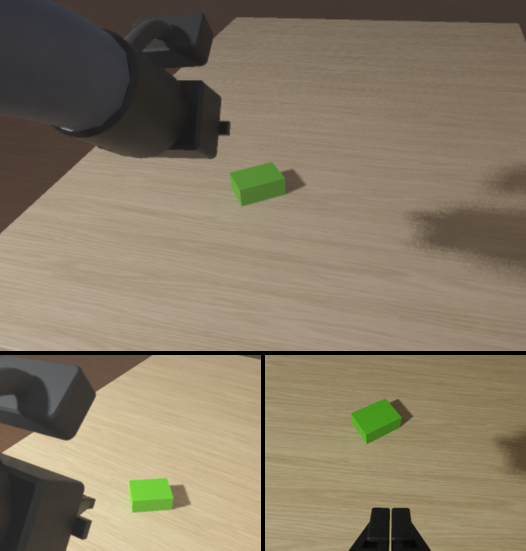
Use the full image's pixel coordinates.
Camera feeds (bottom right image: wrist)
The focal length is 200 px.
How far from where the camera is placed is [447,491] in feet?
1.011

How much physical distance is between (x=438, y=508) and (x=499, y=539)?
3.66 inches

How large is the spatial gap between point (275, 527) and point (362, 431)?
17.8 centimetres

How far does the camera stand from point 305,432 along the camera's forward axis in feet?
1.107

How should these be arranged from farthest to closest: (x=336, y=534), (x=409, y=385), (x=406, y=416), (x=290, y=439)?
(x=409, y=385) > (x=406, y=416) > (x=290, y=439) > (x=336, y=534)

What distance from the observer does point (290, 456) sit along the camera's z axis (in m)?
0.315

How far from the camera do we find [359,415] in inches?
12.98

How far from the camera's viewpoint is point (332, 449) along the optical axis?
327mm

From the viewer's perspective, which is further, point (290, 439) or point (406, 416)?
point (406, 416)

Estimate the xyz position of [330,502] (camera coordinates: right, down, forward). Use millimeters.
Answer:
(-91, 70, 285)

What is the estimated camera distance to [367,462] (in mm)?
321

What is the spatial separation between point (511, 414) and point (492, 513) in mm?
213

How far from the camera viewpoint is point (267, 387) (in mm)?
378

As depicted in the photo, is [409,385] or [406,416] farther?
[409,385]

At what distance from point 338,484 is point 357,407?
0.153m

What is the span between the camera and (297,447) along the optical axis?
0.323m

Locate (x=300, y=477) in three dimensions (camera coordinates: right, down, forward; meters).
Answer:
(-0.141, 0.037, 0.299)

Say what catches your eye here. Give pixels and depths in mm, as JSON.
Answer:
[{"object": "block", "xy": [376, 420], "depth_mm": 327}]
